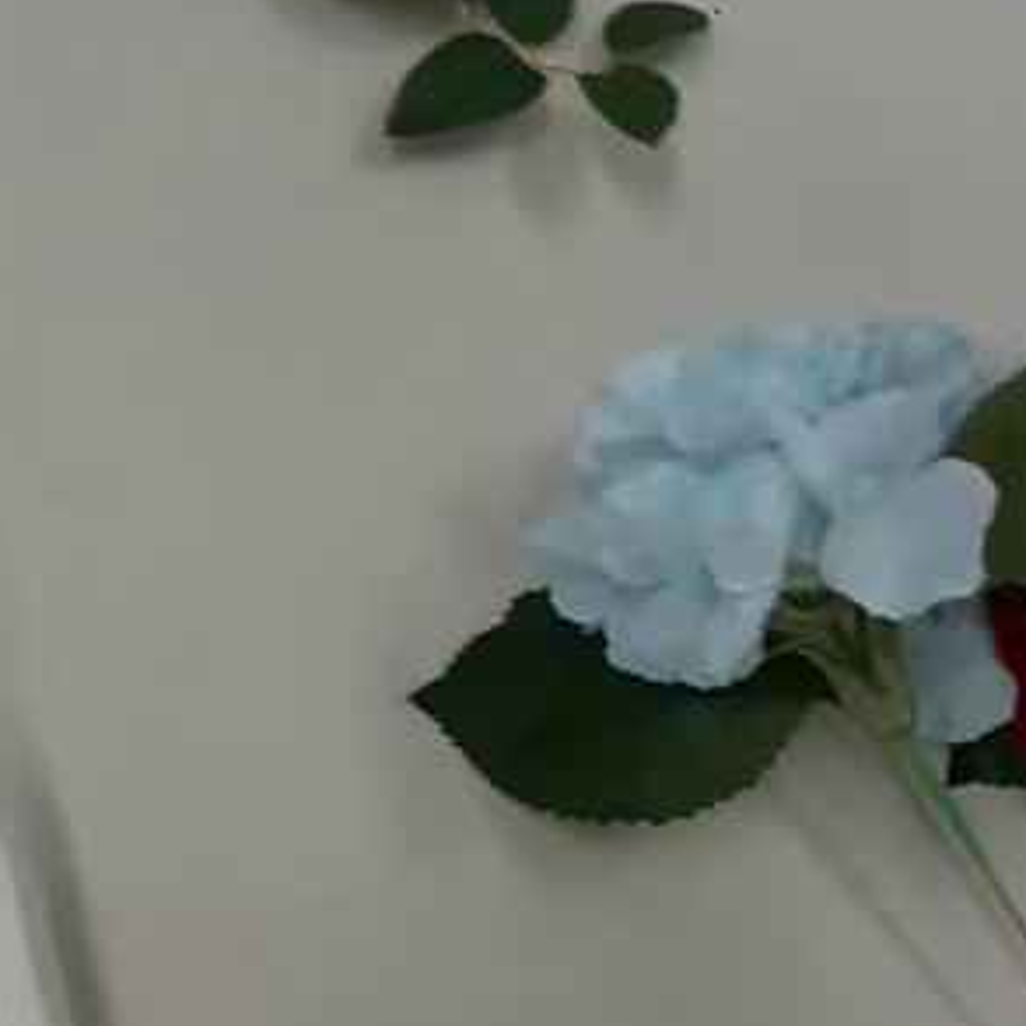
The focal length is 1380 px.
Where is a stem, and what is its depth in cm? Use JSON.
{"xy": [908, 751], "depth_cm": 40.7}
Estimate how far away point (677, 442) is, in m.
0.336
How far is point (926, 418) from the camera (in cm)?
31.6
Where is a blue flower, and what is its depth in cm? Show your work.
Location: (698, 495)
Edges: (539, 536), (986, 476)
Span in pixels = sqrt((986 - 539)^2 + (536 - 476)^2) = 451 px
True span: about 10.5 cm
Distance = focal length * true span / span in pixels = 1380 * 10.5 / 451 = 32.1 cm
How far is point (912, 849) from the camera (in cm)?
40.6
